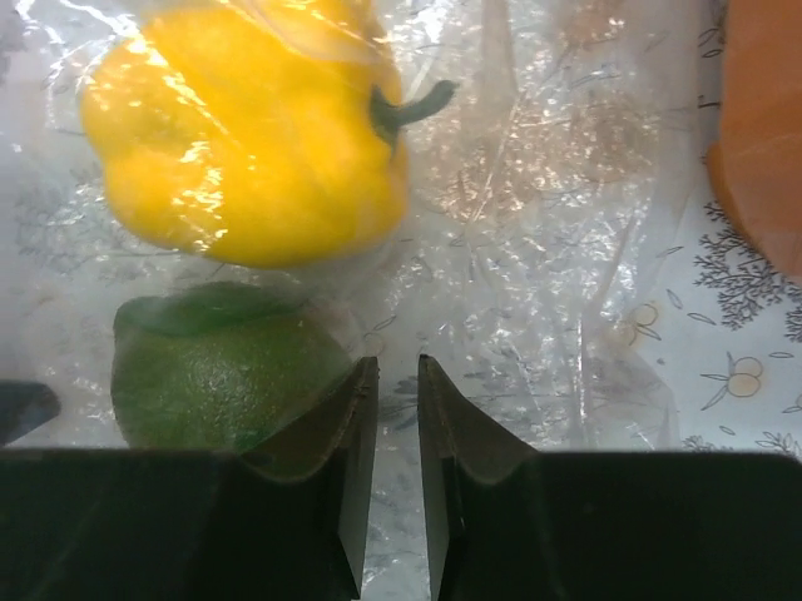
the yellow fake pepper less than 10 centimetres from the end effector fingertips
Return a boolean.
True
